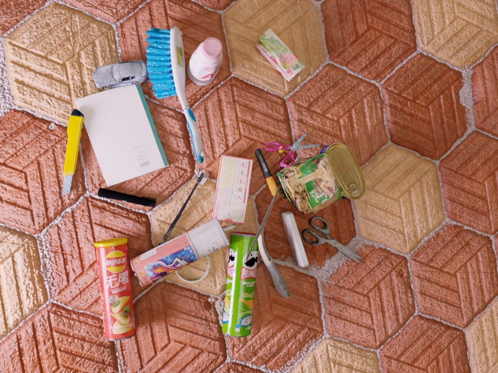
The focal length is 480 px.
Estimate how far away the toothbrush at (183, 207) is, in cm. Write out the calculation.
Opposite edges: (204, 171), (161, 243)
Real size across the view ≈ 19.5 cm
Size in pixels = √((204 − 161)² + (243 − 171)²) = 84 px
Depth = focal length × real size / size in pixels = 480 × 19.5 / 84 = 111.4 cm
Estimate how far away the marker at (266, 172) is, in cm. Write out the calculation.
Opposite edges: (255, 149), (275, 193)
Real size across the view ≈ 11.6 cm
Size in pixels = √((275 − 255)² + (193 − 149)²) = 48 px
Depth = focal length × real size / size in pixels = 480 × 11.6 / 48 = 116.0 cm
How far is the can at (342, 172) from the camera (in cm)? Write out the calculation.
Opposite edges: (331, 144), (359, 197)
Real size across the view ≈ 14.7 cm
Size in pixels = √((359 − 331)² + (197 − 144)²) = 60 px
Depth = focal length × real size / size in pixels = 480 × 14.7 / 60 = 117.6 cm
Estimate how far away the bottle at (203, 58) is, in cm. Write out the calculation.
Opposite edges: (217, 38), (194, 83)
Real size across the view ≈ 10.8 cm
Size in pixels = √((217 − 194)² + (83 − 38)²) = 51 px
Depth = focal length × real size / size in pixels = 480 × 10.8 / 51 = 101.6 cm
